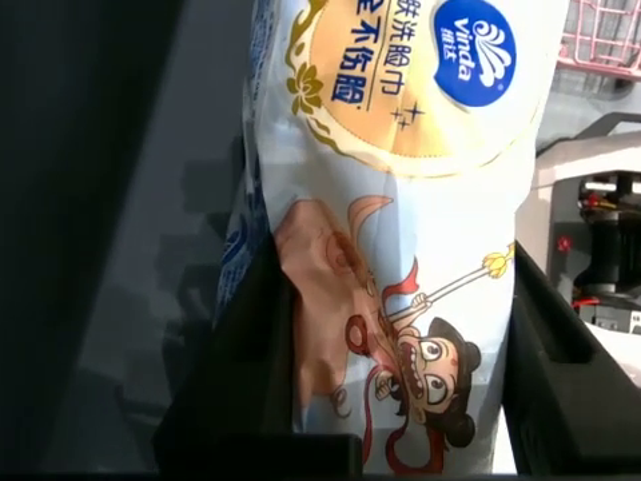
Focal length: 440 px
### please estimate depth for the point at (395, 336)
I need it in centimeters.
8.7 centimeters.

### The point at (350, 404) closer than 6 centimeters to the lens? Write 1 for yes and 0 for no.
0

### Checking: how far is the point at (448, 358) from my camera right now (centimeters)?
8.5 centimeters.

### More than 10 centimeters between the camera and the point at (167, 384)? Write 1 for yes and 0 for no.
1

### Estimate depth: the point at (24, 432). I need it in centimeters.
21.8 centimeters.

### Quick one: depth of the point at (39, 237) (centimeters)?
22.8 centimeters.

